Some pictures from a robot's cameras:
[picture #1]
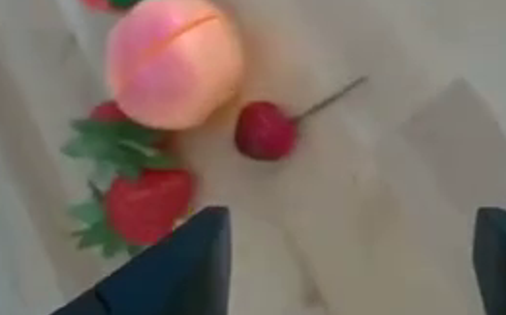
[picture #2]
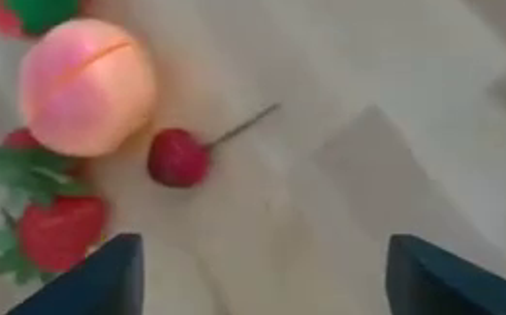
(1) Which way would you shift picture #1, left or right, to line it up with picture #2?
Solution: left
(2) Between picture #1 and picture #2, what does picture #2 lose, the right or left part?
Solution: left
